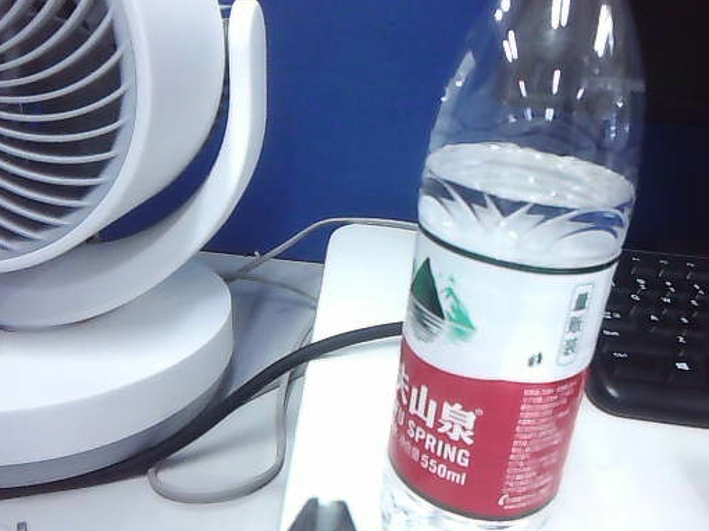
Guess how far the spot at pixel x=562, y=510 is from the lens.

Roughly 10.2 in

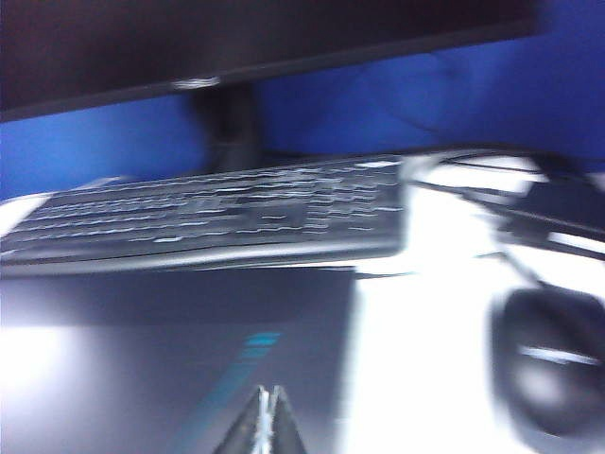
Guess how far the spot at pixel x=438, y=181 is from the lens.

Roughly 17.6 in

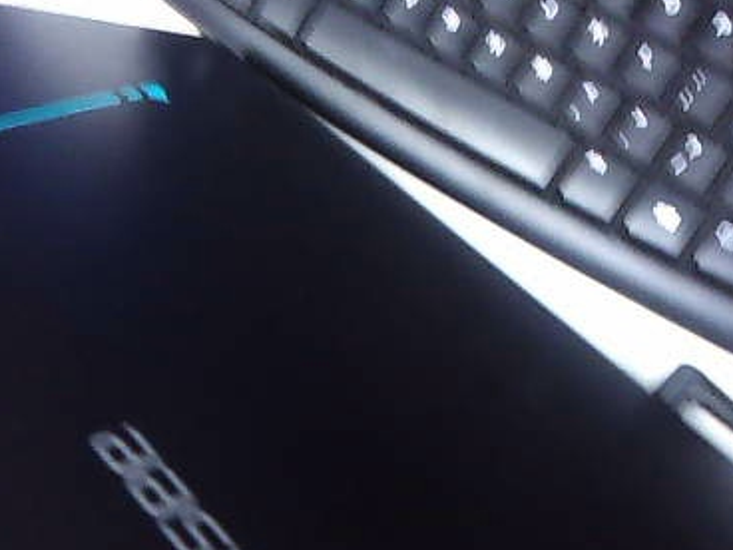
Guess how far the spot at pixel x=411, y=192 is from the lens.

Roughly 13.0 in

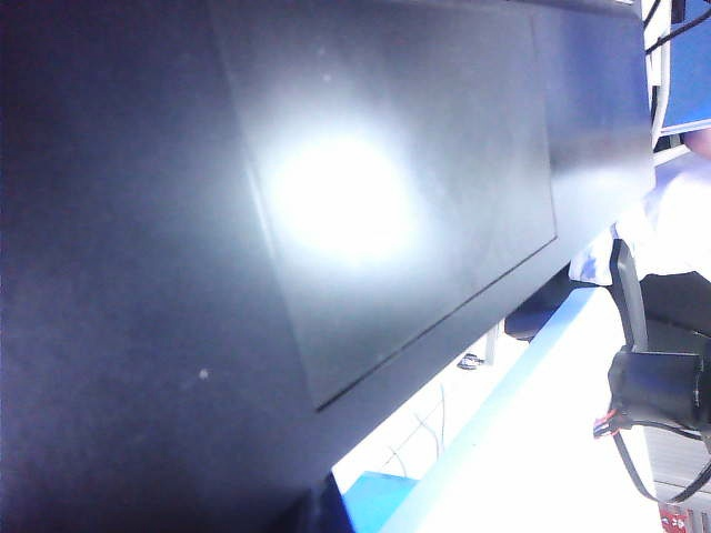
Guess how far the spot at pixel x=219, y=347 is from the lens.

Roughly 2.6 in

